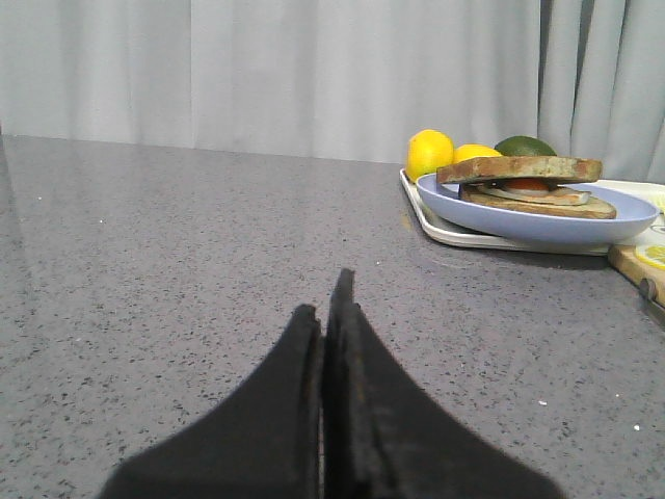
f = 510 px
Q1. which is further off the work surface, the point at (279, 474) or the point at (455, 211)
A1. the point at (279, 474)

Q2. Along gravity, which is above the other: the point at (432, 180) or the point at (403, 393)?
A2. the point at (403, 393)

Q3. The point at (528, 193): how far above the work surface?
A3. 4.3 cm

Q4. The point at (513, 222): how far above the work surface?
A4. 3.6 cm

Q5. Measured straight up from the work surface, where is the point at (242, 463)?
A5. 12.1 cm

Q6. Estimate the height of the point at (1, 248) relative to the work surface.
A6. 0.0 cm

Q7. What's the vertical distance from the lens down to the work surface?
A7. 16.7 cm

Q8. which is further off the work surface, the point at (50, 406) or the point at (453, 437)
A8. the point at (453, 437)

